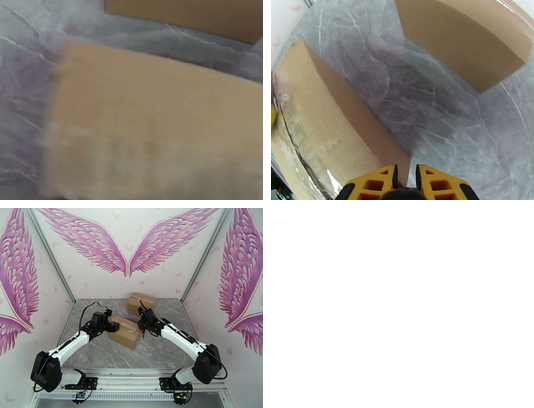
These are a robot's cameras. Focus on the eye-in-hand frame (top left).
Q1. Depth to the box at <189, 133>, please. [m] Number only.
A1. 0.103

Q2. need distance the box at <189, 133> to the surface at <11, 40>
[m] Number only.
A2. 0.257

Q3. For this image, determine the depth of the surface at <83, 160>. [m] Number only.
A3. 0.090

